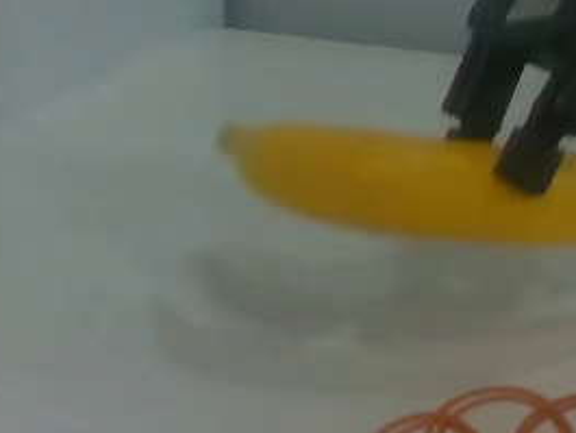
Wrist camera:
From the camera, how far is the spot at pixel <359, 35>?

102.8 centimeters

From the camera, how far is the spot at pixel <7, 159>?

72.8 centimeters

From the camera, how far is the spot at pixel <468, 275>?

60.1 centimeters

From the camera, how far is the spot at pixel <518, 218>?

50.8 centimeters

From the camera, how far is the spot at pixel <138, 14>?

92.0 centimeters

